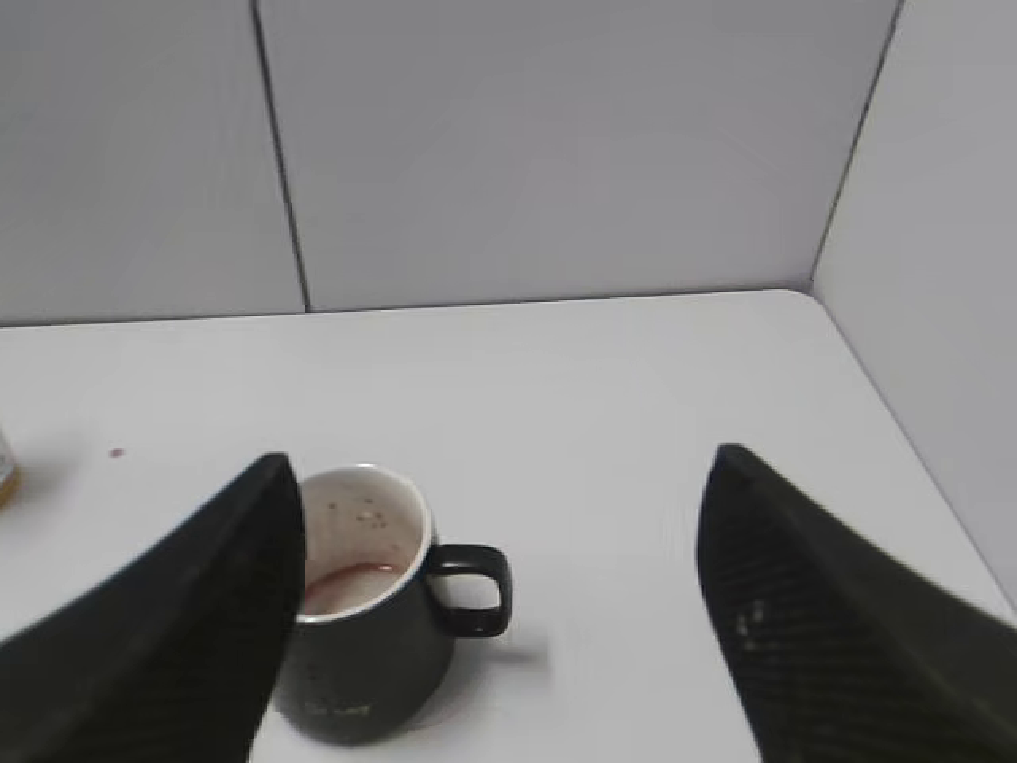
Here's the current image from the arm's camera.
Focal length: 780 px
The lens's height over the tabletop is 0.34 m.
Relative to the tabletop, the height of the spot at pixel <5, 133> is 0.15 m.
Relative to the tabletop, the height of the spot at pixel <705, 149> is 0.12 m.
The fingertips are 0.25 m off the tabletop.
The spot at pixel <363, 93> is 0.17 m above the tabletop.
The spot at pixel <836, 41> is 0.19 m above the tabletop.
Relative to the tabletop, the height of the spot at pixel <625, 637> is 0.00 m.
